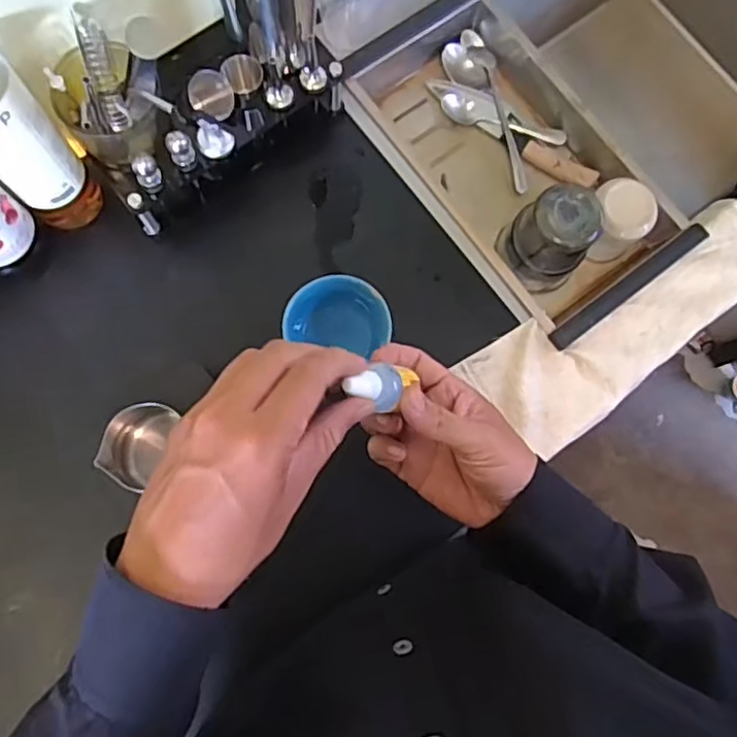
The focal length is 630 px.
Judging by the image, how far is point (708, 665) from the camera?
379 millimetres

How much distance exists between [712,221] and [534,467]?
1.359 feet

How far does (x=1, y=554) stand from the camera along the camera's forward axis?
0.588 meters

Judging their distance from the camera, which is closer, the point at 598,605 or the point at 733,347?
the point at 598,605

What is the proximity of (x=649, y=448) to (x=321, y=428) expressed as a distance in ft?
4.696

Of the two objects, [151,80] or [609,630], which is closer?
[609,630]

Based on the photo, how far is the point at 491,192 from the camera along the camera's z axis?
691mm

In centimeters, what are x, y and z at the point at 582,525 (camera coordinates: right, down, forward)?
(14.2, 10.3, 41.9)

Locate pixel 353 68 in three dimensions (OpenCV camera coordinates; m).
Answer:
(-0.016, -0.324, 0.672)

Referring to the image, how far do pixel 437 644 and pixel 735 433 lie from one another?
154.6 cm

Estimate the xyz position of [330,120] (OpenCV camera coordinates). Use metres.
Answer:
(-0.040, -0.263, 0.660)

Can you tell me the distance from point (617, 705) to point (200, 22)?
1.998ft

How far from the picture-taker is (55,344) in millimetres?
618

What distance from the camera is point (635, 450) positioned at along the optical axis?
5.093 ft

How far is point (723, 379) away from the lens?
5.290 ft

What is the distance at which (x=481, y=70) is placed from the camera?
2.343ft

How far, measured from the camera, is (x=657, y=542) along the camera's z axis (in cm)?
153.6

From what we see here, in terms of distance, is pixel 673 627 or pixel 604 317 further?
pixel 604 317

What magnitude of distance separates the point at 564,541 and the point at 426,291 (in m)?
0.306

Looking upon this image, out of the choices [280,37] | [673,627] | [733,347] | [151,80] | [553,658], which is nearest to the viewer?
[553,658]

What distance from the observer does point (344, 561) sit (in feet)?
1.918

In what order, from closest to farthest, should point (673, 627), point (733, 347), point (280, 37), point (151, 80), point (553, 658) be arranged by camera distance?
1. point (553, 658)
2. point (673, 627)
3. point (151, 80)
4. point (280, 37)
5. point (733, 347)

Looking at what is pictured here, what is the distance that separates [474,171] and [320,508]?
1.308 ft
